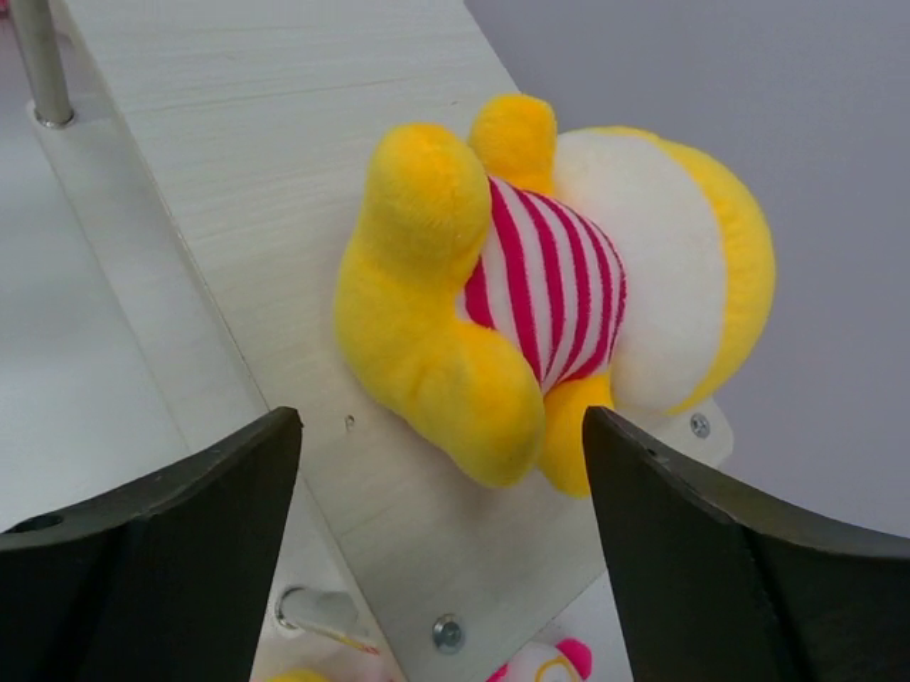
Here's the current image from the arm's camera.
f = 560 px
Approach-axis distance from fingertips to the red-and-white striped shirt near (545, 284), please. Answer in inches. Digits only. 1.4
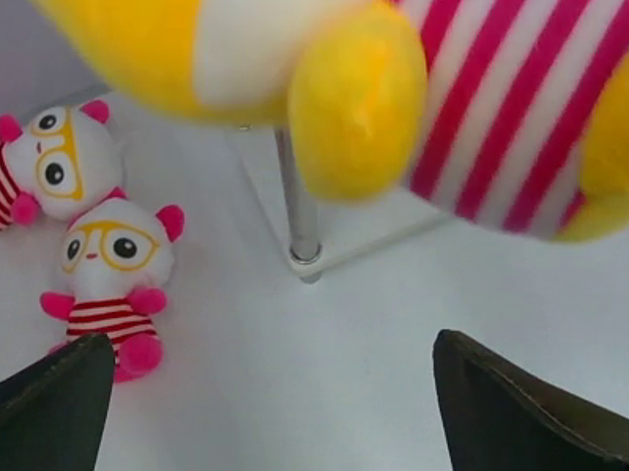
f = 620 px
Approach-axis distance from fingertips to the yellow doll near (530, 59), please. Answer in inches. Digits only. 1.0
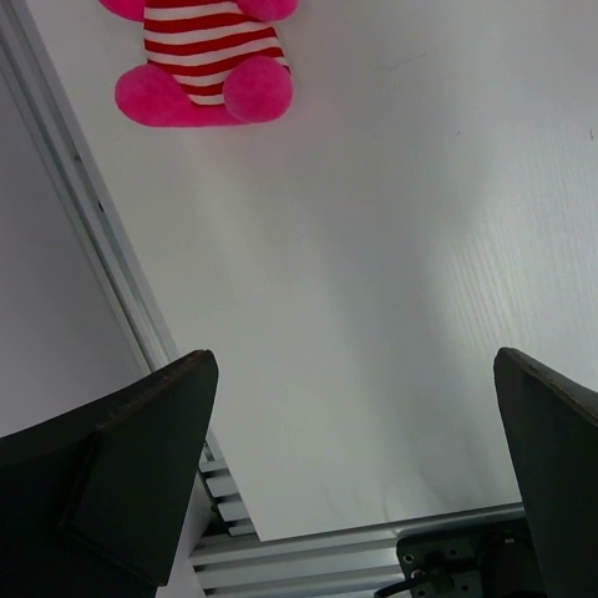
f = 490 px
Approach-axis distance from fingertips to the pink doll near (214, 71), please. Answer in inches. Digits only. 8.2
